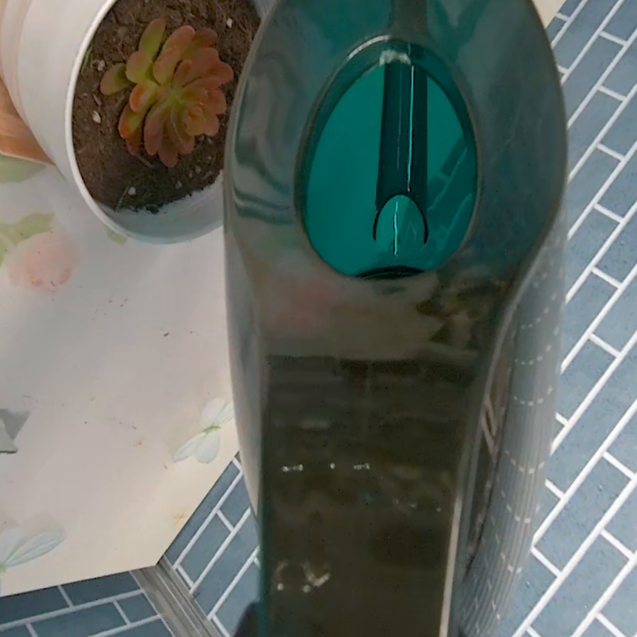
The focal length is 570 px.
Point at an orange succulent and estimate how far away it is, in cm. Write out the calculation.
Position in the image: (176, 72)
Opposite edges: (118, 127), (218, 52)
Apparent size = √((218 - 118)² + (127 - 52)²) = 125 px
True size ≈ 5.8 cm
Distance from the camera = focal length · true size / apparent size = 570 · 5.8 / 125 = 26.4 cm
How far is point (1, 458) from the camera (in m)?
0.404
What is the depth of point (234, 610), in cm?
73.0
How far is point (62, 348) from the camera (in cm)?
44.6
